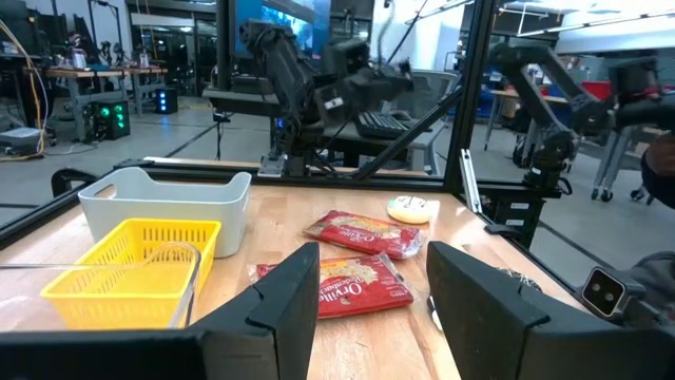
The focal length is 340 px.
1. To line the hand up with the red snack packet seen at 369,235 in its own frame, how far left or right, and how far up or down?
right by 3.2 cm; down by 17.8 cm
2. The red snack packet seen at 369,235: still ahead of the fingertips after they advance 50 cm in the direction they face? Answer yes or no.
no
